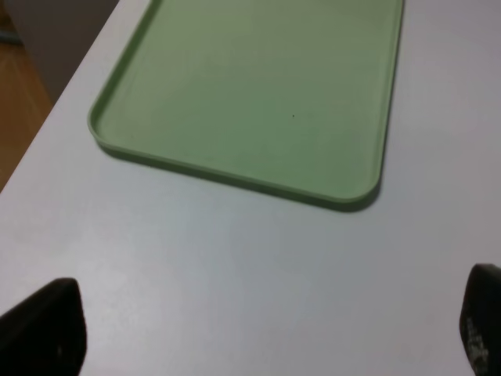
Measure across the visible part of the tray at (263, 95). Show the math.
Actual size ~ 27.4 cm
Edges: (113, 71), (389, 107)
Apparent size = sqrt((389 - 113)**2 + (107 - 71)**2) = 278 px
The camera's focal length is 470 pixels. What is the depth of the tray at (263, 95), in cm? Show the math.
Depth = focal length * actual size / apparent size = 470 * 27.4 / 278 = 46.3 cm
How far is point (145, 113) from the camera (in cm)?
45.5
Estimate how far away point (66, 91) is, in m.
0.469
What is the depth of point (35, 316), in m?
0.091
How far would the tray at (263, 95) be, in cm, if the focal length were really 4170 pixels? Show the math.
Depth = focal length * actual size / apparent size = 4170 * 27.4 / 278 = 411.0 cm
